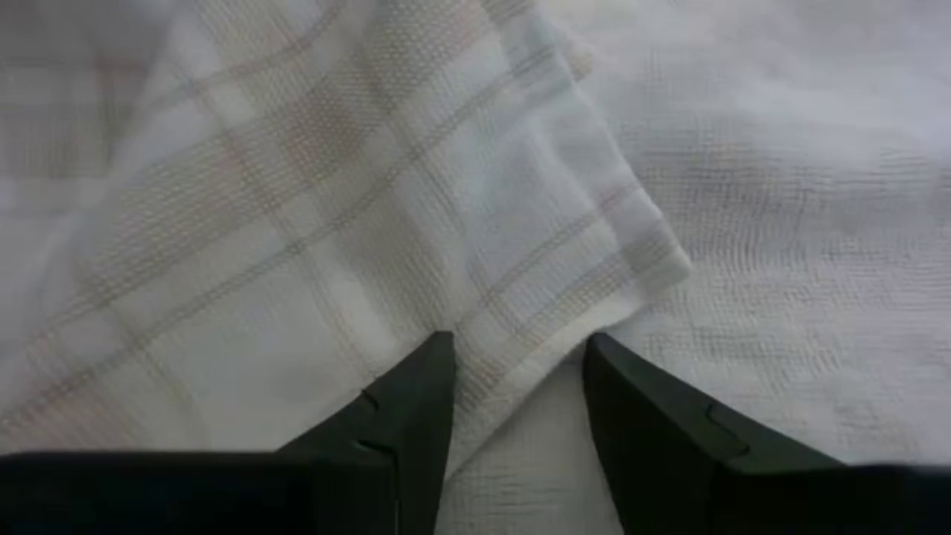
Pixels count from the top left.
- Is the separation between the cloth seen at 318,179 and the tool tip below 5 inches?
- Yes.
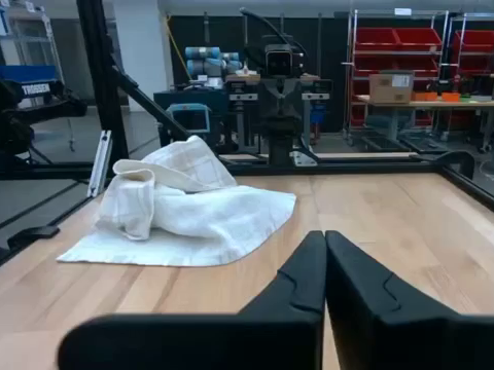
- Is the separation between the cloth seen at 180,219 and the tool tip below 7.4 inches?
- No.
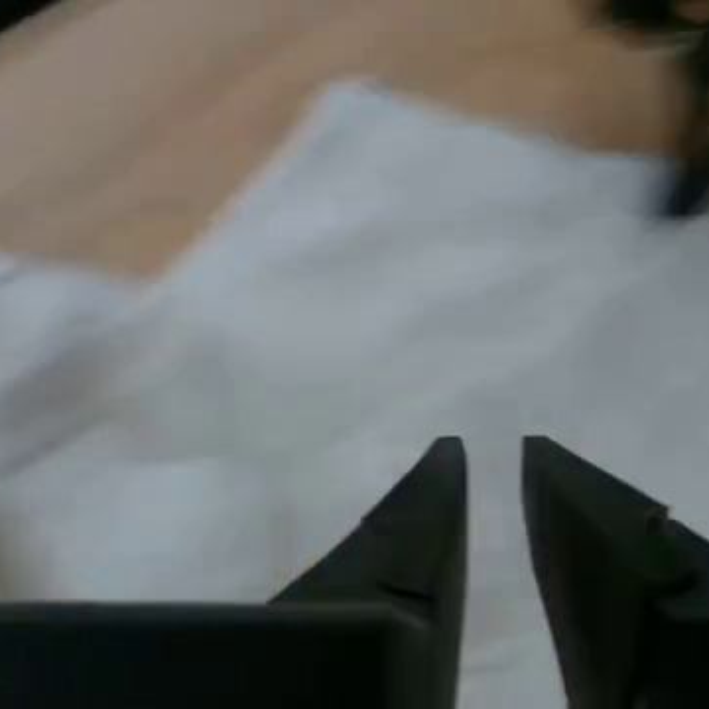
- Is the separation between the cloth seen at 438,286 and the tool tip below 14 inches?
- Yes.
